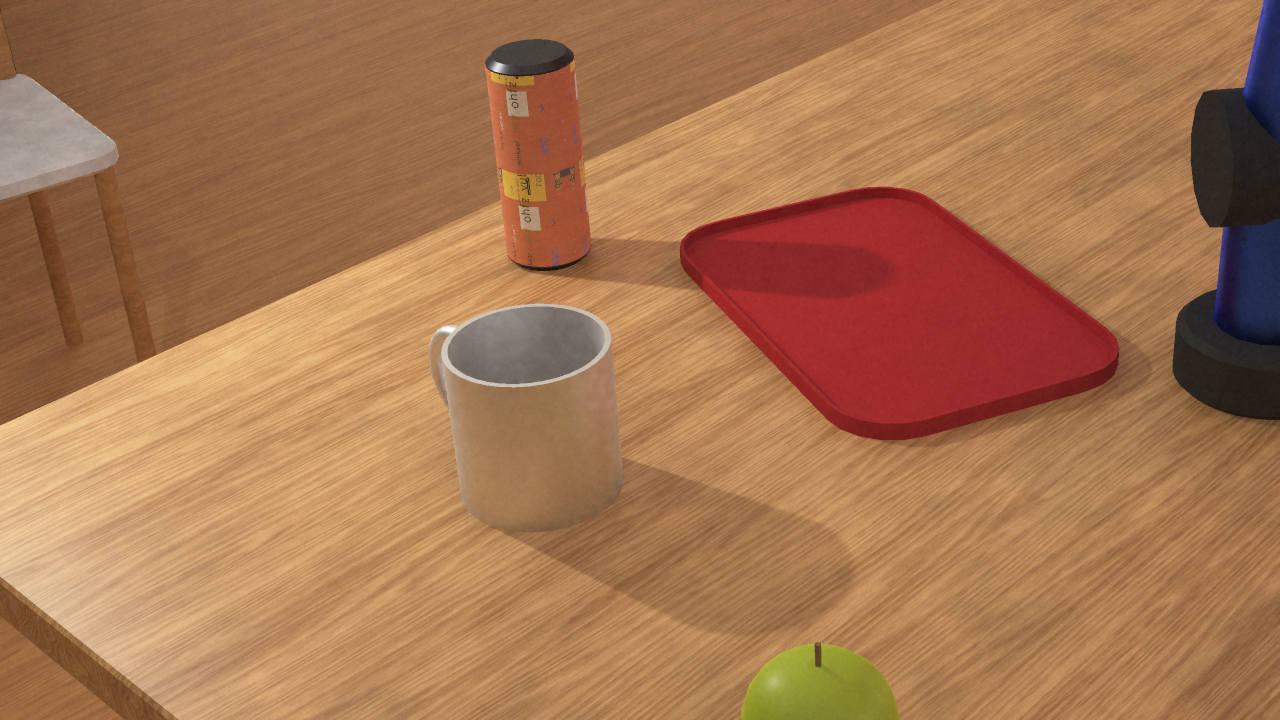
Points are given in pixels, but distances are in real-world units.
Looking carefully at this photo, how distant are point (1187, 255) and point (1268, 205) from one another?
21.4cm

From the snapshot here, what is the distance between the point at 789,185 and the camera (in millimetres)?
1203

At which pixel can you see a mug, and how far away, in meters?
[535,428], 0.844 meters

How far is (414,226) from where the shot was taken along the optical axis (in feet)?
10.68

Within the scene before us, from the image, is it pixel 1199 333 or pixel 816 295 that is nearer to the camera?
pixel 1199 333

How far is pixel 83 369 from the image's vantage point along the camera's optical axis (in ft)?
9.42

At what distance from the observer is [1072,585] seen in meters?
0.81

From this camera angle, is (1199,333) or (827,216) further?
(827,216)

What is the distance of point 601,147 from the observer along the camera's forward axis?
11.521 ft

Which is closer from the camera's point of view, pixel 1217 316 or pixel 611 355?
pixel 611 355

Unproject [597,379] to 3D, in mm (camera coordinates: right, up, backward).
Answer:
(-20, -9, -852)

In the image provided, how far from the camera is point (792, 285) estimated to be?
107.2cm

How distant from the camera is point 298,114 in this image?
3776mm

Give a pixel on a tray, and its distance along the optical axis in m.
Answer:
(896, 312), 1.034 m

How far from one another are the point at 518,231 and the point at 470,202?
2246mm

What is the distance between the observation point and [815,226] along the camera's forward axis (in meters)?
1.14

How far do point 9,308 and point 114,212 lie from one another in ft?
2.30

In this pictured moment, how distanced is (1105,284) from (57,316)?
92.43 inches

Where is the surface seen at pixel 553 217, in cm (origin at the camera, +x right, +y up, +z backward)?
(-5.2, 8.6, -109.6)
